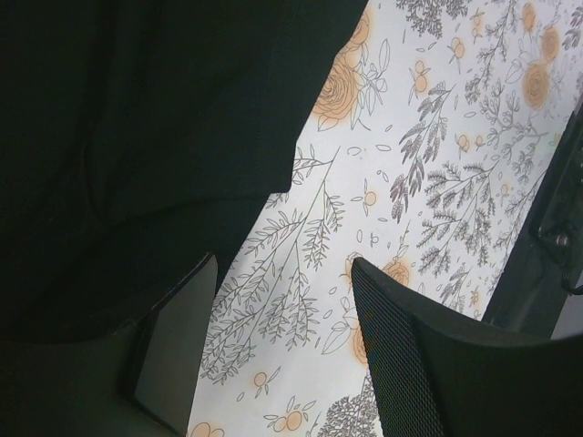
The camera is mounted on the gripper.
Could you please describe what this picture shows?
A gripper with two dark fingers is held above a white surface printed with orange flowers and grey leafy sprigs, with a large piece of black fabric lying on the left.
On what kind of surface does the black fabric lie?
The black fabric lies on a white surface with a floral and leaf pattern.
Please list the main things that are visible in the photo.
Black fabric, floral-patterned surface, gripper fingers, dark object
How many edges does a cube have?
A cube has twelve edges.
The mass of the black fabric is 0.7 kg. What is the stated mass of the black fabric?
The stated mass of the black fabric is 0.7 kg.
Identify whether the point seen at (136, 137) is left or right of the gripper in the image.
left
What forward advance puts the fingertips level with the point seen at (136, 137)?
3.8 cm
